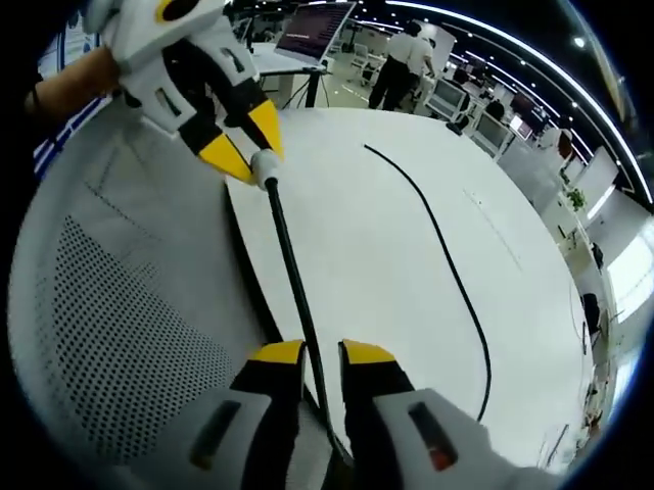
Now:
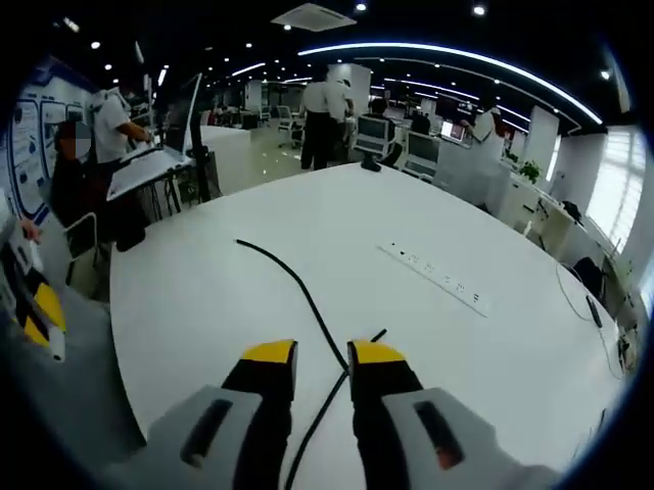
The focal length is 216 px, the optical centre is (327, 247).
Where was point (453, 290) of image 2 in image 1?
[507, 245]
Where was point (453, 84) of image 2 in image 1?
[533, 85]
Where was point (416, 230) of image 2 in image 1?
[487, 192]
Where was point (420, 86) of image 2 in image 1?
[500, 72]
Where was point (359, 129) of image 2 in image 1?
[435, 90]
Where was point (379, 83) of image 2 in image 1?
[459, 53]
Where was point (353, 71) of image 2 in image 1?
[438, 34]
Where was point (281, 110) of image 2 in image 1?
[357, 48]
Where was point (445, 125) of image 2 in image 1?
[515, 118]
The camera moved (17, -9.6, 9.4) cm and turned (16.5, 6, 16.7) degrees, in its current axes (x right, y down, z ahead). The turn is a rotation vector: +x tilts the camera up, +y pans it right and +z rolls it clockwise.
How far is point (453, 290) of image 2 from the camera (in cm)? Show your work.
Same point in image 1: (507, 245)
Lens distortion: too large to triangulate
Depth by eye ≈ 38.2 cm
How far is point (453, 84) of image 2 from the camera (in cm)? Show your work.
Same point in image 1: (533, 85)
Lens distortion: too large to triangulate
Depth by eye ≈ 353.6 cm
